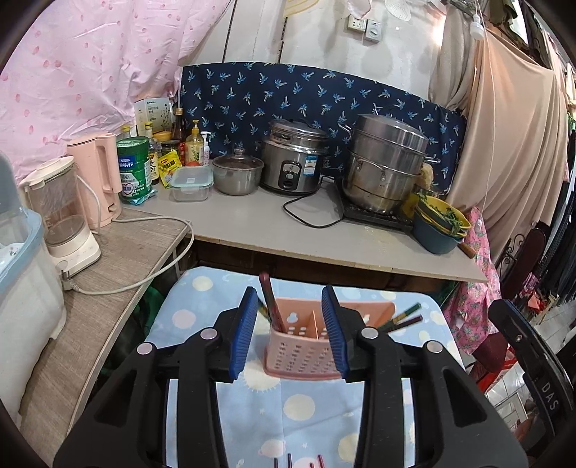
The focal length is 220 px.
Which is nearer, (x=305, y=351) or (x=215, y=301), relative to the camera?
(x=305, y=351)

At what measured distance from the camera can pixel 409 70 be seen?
786mm

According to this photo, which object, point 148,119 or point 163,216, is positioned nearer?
point 163,216

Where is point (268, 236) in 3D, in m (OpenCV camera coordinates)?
(-0.055, 0.008, 0.590)

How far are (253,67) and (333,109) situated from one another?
1.348ft

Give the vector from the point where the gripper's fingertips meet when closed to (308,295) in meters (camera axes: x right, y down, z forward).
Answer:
(0.044, 0.105, 0.355)

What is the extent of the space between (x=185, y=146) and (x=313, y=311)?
0.830 meters

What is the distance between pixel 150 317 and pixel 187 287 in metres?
0.272

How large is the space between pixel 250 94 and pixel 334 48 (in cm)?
48.0

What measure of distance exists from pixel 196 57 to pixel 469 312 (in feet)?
5.842

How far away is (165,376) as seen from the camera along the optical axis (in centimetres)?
6.0

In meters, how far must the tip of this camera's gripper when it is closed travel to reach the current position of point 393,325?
0.177

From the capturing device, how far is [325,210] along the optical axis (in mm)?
779

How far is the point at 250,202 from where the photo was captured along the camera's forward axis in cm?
74.0

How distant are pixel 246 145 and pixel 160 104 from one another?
486 mm

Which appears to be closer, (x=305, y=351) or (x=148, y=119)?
(x=305, y=351)

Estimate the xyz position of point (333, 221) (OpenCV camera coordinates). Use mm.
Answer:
(148, -38, 721)

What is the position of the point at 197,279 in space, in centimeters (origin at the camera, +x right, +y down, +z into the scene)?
(-20.9, 10.5, 47.0)

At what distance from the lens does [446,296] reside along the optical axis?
0.773m

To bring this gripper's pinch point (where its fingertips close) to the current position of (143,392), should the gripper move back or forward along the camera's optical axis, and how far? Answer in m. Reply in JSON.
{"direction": "back", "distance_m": 0.088}

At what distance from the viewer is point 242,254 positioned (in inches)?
27.01

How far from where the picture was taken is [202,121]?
0.949 meters

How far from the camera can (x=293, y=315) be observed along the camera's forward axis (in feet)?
1.006

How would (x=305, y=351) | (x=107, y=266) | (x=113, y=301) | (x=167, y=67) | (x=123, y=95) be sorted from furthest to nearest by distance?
(x=167, y=67)
(x=123, y=95)
(x=107, y=266)
(x=113, y=301)
(x=305, y=351)

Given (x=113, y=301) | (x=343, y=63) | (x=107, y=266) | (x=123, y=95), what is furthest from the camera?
(x=343, y=63)

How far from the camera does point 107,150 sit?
1.174ft

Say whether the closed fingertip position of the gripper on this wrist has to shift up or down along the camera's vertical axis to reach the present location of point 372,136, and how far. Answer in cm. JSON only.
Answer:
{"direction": "up", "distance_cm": 33.9}
